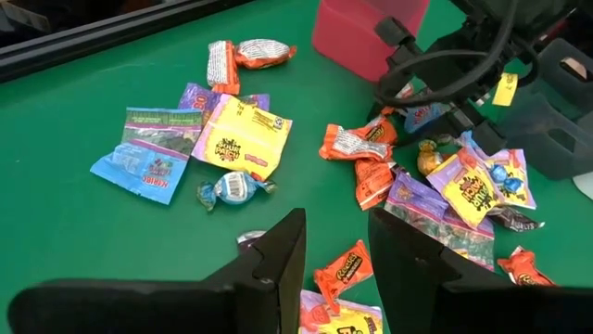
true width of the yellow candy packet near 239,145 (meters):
0.08
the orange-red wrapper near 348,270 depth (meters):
0.27
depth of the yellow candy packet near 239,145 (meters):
0.29
